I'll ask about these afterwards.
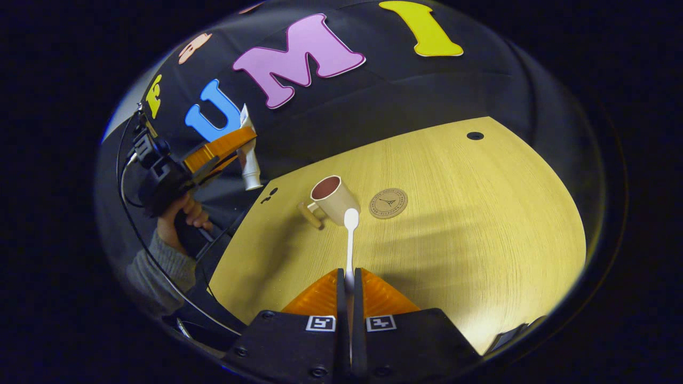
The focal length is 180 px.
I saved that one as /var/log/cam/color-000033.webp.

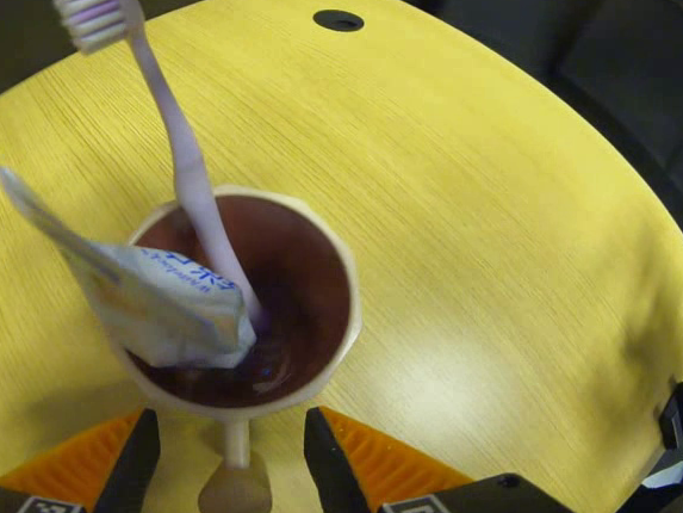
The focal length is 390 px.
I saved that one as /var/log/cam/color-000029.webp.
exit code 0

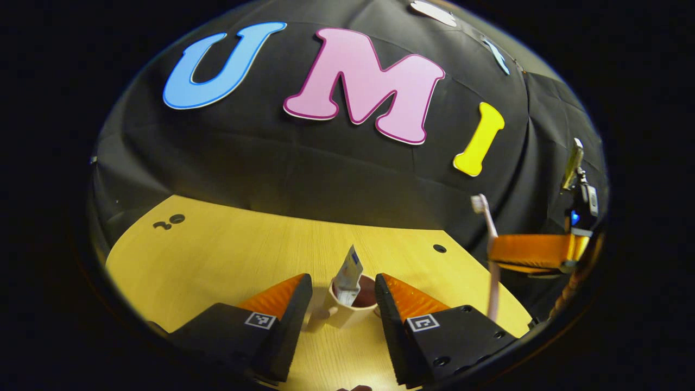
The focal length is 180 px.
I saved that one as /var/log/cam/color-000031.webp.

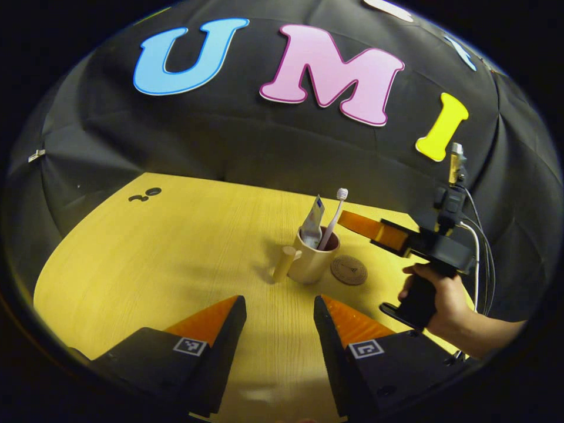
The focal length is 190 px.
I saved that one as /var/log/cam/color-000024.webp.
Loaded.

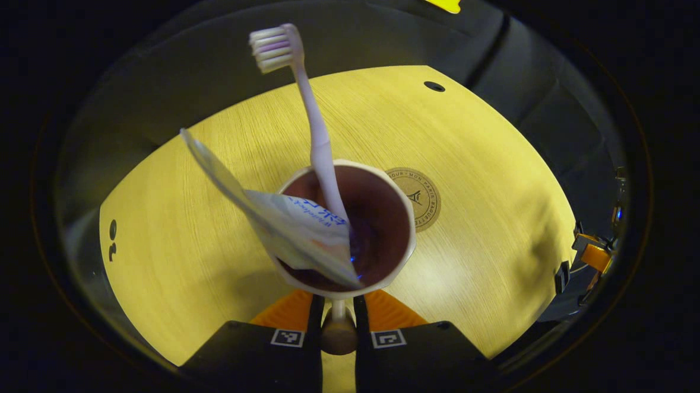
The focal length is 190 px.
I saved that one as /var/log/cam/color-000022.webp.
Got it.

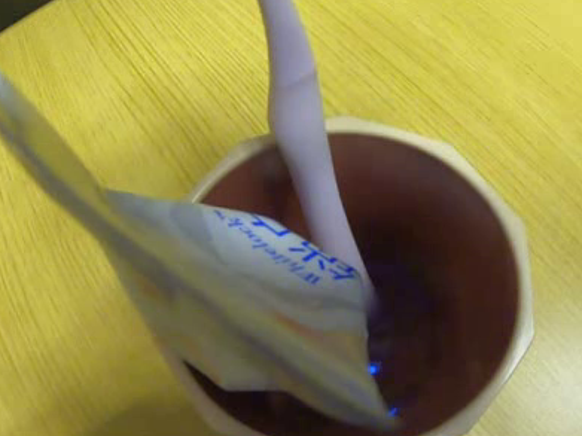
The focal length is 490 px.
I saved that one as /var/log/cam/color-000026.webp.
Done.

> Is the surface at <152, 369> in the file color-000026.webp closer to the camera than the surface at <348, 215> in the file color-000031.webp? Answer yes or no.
yes
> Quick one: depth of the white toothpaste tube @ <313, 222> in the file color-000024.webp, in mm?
about 291 mm
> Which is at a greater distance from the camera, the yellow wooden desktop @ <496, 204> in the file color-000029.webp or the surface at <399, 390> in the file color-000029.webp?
the yellow wooden desktop @ <496, 204> in the file color-000029.webp
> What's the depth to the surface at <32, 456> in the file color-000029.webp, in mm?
about 139 mm
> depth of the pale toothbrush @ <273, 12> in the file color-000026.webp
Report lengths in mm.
about 86 mm
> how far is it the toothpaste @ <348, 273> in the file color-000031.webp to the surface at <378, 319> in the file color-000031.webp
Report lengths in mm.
about 167 mm
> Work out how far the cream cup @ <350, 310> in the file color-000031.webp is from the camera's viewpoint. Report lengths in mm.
about 179 mm
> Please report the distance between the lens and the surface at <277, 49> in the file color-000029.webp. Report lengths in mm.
about 305 mm
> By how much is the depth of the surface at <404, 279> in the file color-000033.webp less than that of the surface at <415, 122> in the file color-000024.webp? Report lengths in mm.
180 mm
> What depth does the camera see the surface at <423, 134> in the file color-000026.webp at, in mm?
about 229 mm
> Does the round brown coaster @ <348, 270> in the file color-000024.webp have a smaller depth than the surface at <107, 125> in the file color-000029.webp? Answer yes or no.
no
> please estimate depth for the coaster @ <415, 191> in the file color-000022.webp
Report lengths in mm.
about 235 mm
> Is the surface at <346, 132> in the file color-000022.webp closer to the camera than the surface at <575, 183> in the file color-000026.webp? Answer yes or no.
no
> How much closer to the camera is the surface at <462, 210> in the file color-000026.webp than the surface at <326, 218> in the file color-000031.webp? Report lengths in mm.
431 mm
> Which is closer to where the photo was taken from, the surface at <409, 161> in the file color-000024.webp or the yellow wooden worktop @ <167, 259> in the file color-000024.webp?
the yellow wooden worktop @ <167, 259> in the file color-000024.webp
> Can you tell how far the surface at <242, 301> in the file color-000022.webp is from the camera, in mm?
about 160 mm
